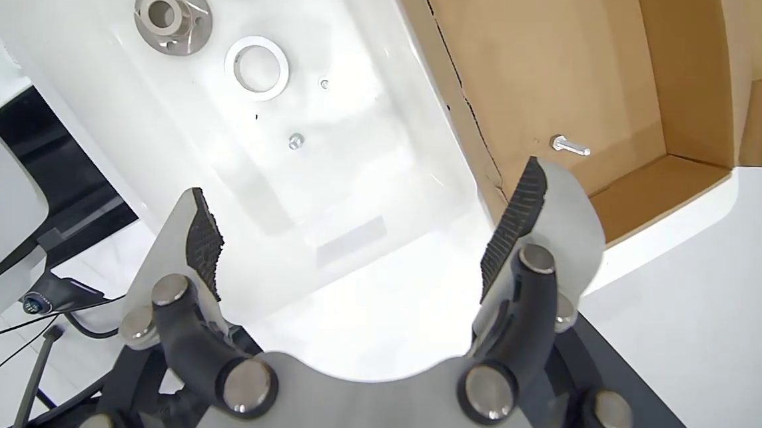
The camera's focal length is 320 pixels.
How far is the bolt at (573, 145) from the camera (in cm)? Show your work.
Actual size ≈ 3.4 cm
Edge pixels: (550, 140), (589, 149)
Size in the image = √((589 − 550)² + (149 − 140)²) = 40 px
Depth = focal length × actual size / size in the image = 320 × 3.4 / 40 = 27.2 cm
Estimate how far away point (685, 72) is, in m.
0.27
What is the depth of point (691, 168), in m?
0.29
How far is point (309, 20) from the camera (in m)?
0.26
